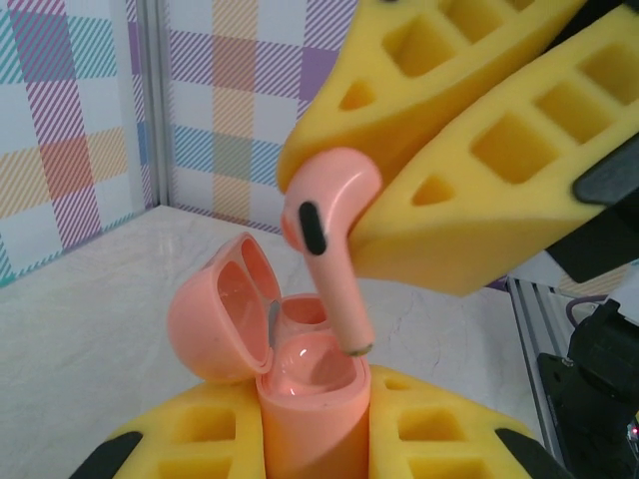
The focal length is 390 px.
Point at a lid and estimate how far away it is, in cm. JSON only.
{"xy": [218, 311], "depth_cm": 6.1}
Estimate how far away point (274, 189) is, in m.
0.800
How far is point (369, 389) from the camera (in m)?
0.068
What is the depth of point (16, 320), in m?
0.483
